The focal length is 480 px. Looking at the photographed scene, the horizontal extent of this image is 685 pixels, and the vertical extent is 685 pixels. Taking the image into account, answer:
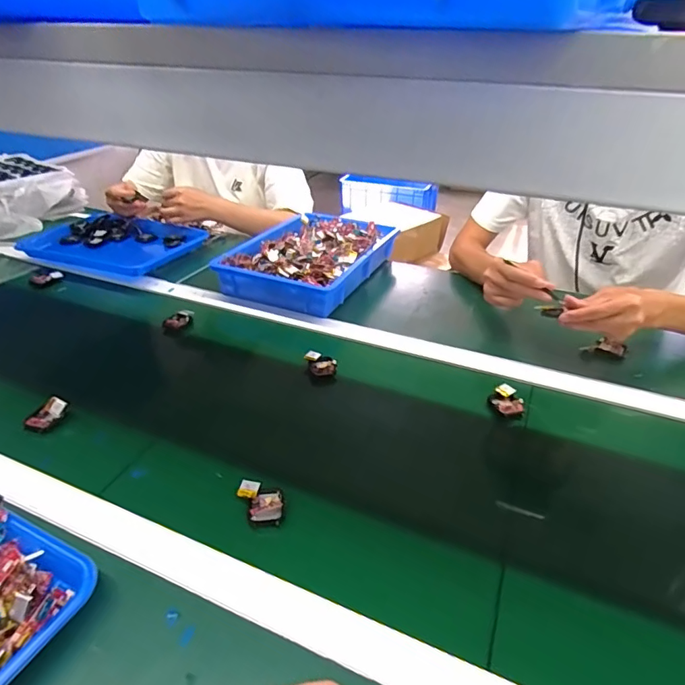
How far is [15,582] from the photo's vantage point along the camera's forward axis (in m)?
0.39

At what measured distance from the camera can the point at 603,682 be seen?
1.537ft

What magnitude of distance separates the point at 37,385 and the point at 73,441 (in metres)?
0.21

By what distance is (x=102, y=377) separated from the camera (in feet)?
2.75

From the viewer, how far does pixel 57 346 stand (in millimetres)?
745

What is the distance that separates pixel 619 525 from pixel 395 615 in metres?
0.59

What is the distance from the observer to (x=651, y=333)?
845mm

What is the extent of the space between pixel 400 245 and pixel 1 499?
79.27 inches

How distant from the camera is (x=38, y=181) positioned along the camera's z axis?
43.90 inches

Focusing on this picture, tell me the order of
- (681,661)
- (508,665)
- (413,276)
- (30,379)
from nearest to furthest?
(681,661) < (508,665) < (30,379) < (413,276)

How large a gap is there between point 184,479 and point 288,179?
0.79 meters

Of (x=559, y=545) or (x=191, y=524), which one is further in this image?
(x=559, y=545)

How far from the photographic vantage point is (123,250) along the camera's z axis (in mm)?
1016

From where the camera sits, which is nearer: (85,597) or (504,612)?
(85,597)

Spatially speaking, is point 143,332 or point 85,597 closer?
point 85,597

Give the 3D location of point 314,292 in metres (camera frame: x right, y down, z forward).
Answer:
(-0.046, -0.081, 0.784)

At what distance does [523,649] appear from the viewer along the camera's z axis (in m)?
0.52

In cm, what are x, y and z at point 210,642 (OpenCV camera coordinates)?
(-10.7, 24.3, 39.0)

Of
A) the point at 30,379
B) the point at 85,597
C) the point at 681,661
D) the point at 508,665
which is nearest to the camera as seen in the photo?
the point at 85,597

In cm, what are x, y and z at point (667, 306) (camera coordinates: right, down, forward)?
(45.8, -5.1, 67.9)

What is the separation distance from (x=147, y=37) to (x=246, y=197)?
3.228 ft

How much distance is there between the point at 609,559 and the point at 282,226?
91.4cm

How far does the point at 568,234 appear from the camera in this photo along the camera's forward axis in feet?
2.98
